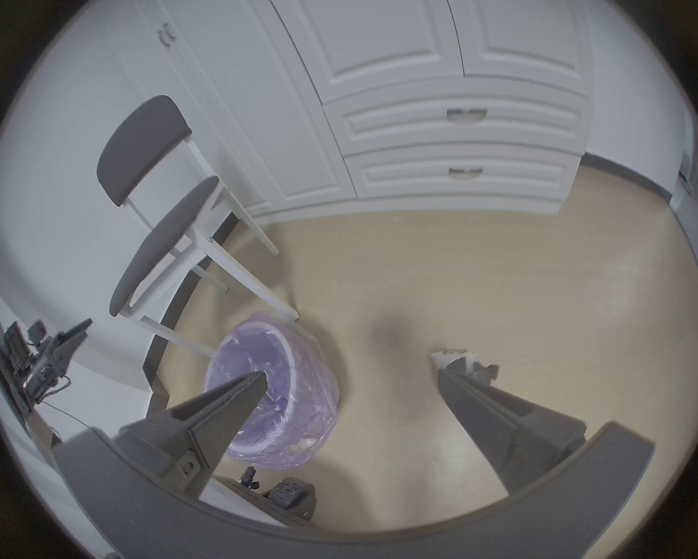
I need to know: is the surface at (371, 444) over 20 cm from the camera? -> yes
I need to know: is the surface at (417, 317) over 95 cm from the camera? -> no
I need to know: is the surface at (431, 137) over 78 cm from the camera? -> no
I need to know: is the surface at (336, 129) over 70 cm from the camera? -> no
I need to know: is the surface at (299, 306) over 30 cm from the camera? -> yes
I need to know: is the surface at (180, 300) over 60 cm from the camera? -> yes
